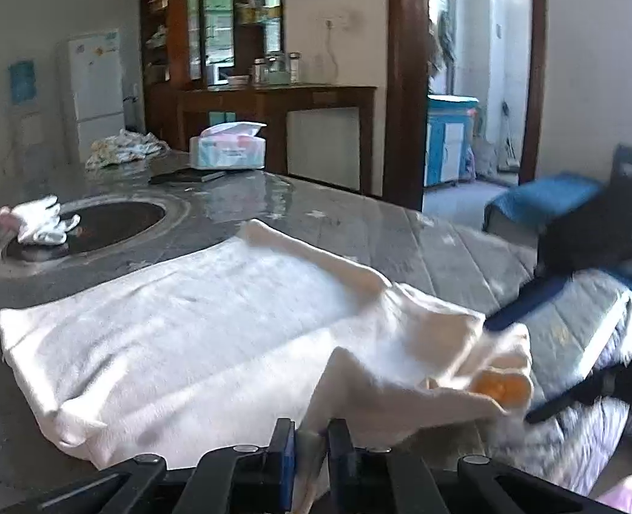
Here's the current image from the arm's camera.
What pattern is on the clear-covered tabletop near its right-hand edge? Diamond-like crisscross lines
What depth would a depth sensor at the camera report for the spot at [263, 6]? ~2.98 m
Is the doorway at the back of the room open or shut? Open
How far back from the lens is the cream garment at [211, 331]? ~0.30 m
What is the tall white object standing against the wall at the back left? A refrigerator
